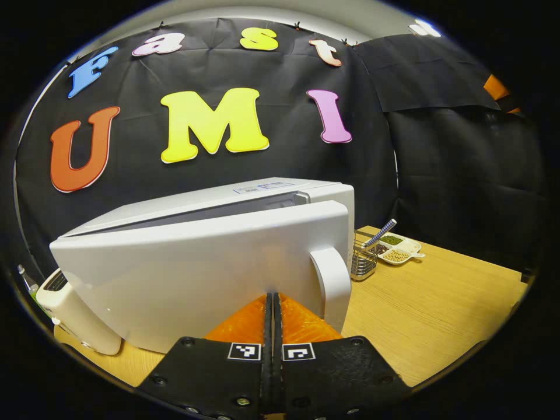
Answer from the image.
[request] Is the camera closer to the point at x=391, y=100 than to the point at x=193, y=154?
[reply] no
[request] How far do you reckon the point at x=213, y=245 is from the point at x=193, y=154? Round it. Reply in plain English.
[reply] The real-world distance between the point at x=213, y=245 and the point at x=193, y=154 is approximately 20 inches.
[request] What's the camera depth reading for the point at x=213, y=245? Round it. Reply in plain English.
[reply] Along the camera's viewing axis, the point at x=213, y=245 is 4 inches out.
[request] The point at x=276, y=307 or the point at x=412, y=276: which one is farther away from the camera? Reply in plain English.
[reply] Of the two, the point at x=276, y=307 and the point at x=412, y=276, the farther is the point at x=412, y=276.
